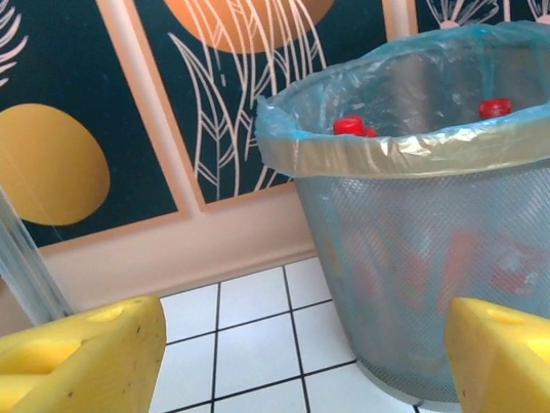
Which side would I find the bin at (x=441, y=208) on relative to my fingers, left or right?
right
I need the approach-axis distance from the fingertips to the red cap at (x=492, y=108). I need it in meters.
0.318 metres
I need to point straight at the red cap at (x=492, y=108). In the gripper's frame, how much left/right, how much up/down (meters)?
right 0.189 metres, down 0.051 metres
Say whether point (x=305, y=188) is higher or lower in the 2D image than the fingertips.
higher
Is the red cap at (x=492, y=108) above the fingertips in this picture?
yep
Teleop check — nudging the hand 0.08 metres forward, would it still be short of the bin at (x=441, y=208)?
yep
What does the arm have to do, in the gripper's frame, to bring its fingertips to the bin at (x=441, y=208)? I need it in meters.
right 0.089 metres, down 0.064 metres, forward 0.151 metres
